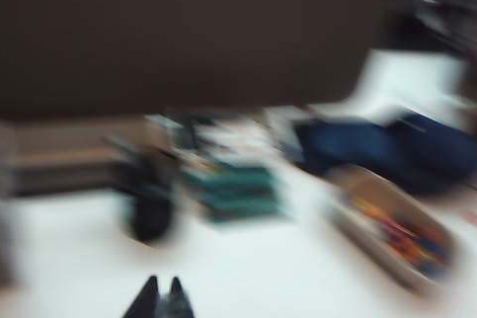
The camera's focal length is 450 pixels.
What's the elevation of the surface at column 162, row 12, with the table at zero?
It's 227 millimeters up.
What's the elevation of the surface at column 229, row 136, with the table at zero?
Its height is 75 millimeters.
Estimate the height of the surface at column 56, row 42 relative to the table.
It's 182 millimeters up.
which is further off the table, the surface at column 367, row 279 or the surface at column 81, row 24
It's the surface at column 81, row 24.
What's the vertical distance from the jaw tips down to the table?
The tips are 451 millimeters up.
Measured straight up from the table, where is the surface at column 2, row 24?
It's 211 millimeters up.
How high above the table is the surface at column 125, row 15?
It's 224 millimeters up.
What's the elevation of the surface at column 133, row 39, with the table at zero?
It's 183 millimeters up.
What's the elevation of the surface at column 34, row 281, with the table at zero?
Its height is 0 millimeters.
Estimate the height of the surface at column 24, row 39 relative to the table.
Its height is 187 millimeters.
